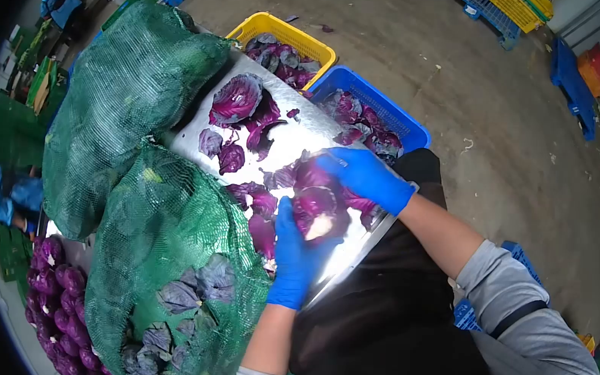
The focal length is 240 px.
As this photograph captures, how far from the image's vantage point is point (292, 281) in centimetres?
33.6

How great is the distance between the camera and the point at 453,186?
1308mm

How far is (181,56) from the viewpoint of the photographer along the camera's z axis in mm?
417

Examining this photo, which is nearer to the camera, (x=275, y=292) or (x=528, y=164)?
(x=275, y=292)

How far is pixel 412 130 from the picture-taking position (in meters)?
1.06

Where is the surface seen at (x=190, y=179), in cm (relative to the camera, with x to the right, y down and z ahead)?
(-22.6, -1.6, 44.3)

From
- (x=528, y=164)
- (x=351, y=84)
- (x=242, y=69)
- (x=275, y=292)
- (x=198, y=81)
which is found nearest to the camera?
(x=275, y=292)

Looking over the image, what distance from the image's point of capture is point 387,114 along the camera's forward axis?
113.1 cm

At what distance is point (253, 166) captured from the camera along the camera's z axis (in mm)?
507

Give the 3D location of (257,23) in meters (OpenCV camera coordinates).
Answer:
(-0.288, -0.964, 1.132)

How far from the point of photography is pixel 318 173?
40.1 cm

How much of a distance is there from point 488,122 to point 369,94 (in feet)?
3.81

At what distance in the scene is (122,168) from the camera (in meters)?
0.43

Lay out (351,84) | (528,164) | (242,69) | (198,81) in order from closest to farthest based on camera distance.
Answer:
(198,81) → (242,69) → (351,84) → (528,164)

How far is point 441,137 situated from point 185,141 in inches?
58.42

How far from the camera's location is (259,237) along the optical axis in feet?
1.52

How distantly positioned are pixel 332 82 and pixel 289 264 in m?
1.07

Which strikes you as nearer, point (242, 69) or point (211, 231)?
point (211, 231)

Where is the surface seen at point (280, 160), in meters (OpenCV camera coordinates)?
(-0.041, -0.057, 0.500)

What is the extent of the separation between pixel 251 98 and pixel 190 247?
367mm

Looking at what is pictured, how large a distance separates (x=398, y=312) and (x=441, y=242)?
5.57 inches

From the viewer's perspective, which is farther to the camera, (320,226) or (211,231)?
(211,231)

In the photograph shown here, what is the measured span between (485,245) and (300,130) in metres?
0.42
